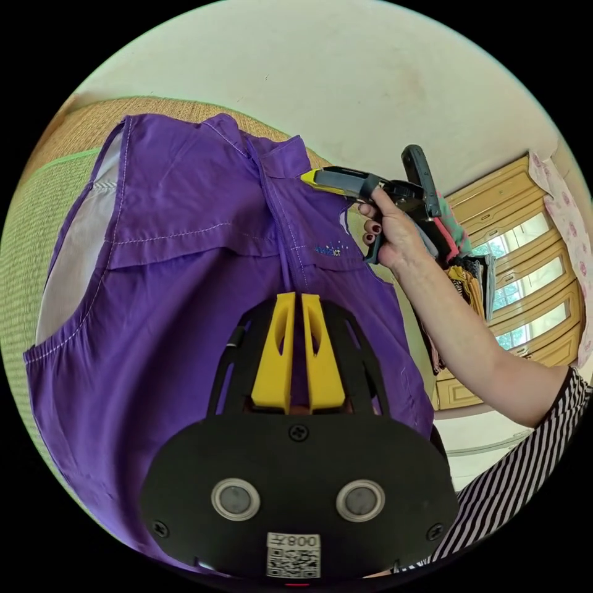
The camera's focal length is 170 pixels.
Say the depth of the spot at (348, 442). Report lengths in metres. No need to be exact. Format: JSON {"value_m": 0.04}
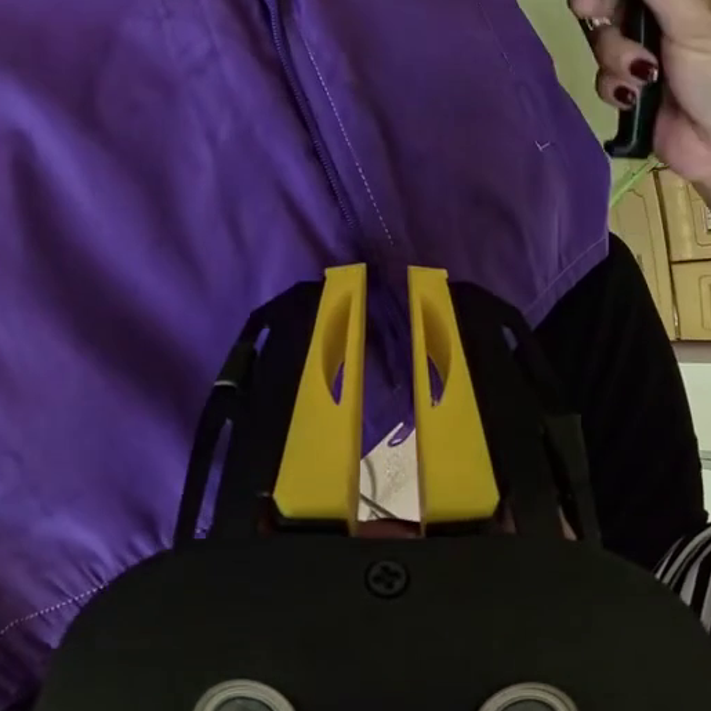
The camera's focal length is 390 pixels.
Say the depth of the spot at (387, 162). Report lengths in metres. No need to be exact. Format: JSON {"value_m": 0.25}
